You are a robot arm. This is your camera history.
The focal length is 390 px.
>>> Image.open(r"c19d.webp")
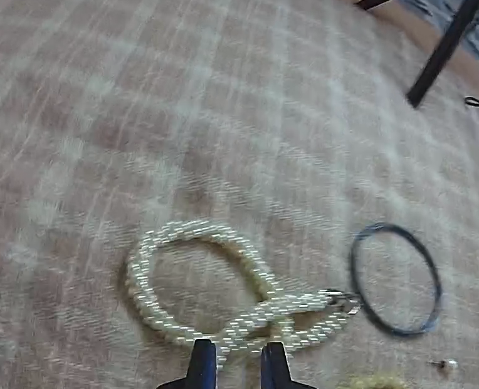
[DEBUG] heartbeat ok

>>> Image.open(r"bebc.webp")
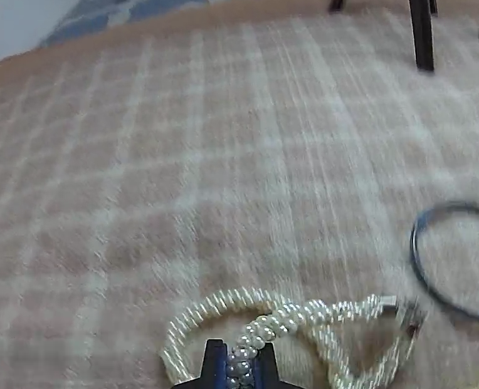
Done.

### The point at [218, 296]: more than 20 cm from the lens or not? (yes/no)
no

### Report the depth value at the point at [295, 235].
18.1 cm

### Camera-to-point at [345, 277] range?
16.2 cm

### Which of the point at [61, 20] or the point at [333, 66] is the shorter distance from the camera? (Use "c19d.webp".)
the point at [61, 20]

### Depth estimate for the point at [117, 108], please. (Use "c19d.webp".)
19.0 cm

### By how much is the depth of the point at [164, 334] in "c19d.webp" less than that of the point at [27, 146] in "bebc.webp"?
13.4 cm

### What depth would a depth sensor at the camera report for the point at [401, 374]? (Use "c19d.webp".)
18.0 cm

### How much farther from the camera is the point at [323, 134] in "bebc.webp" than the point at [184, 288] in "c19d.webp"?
6.9 cm

